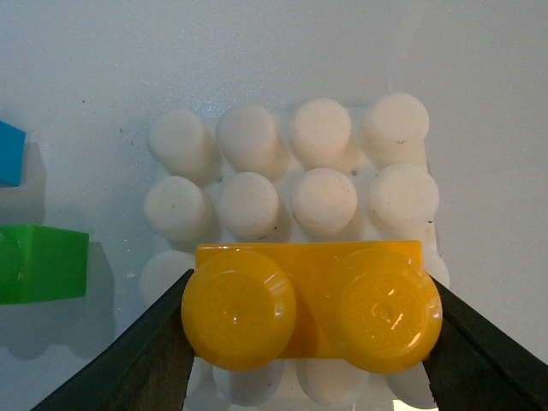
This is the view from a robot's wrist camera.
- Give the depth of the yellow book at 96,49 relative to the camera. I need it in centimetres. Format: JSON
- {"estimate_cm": null}
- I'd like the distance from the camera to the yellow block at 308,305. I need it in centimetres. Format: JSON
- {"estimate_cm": 8.4}
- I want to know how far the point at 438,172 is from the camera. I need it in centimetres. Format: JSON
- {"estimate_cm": 15.8}
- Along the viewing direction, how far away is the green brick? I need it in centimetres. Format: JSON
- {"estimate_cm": 13.7}
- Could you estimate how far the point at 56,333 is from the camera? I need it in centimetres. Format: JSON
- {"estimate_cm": 16.2}
